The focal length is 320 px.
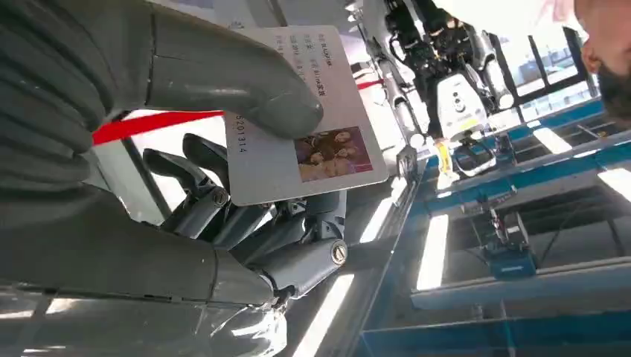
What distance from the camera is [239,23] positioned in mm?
1329

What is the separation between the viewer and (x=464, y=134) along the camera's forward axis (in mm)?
2019

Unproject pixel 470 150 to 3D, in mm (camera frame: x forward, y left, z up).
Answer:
(2097, -1010, 197)

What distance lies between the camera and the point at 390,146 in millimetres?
6784

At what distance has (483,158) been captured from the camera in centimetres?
208.5

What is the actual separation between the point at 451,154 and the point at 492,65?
59.9 cm

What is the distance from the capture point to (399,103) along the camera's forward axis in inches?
81.01

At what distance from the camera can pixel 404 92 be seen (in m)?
2.055

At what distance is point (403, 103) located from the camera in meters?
2.053

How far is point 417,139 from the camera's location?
2057mm

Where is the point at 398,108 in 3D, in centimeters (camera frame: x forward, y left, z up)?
(206.5, -52.9, 46.6)

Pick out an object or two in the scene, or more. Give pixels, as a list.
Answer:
- card (327, 108)
